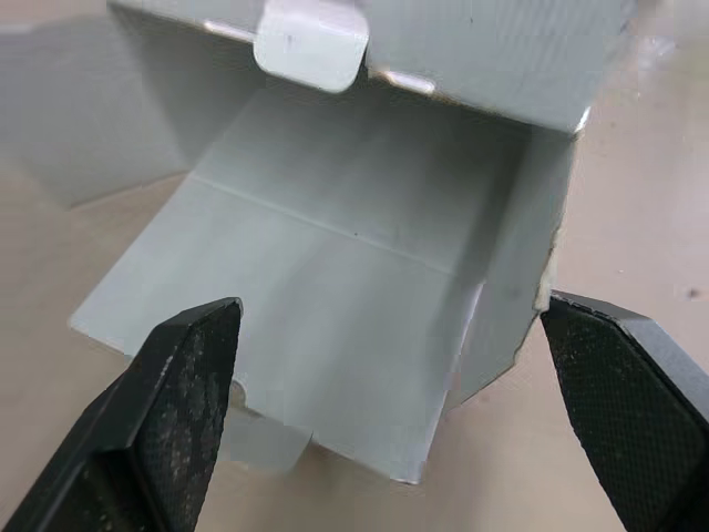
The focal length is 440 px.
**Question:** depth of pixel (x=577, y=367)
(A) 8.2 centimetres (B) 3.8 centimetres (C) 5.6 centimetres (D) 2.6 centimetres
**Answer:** (A) 8.2 centimetres

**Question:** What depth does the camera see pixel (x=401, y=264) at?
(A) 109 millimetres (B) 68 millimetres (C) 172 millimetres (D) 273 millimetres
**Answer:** (C) 172 millimetres

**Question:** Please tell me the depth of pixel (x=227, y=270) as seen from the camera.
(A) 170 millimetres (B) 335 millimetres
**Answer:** (A) 170 millimetres

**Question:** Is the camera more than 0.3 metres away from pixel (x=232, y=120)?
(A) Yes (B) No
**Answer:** (B) No

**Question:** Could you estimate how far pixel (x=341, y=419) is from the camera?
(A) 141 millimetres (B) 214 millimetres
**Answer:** (A) 141 millimetres

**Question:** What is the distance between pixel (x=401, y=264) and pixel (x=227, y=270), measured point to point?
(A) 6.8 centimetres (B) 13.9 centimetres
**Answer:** (A) 6.8 centimetres

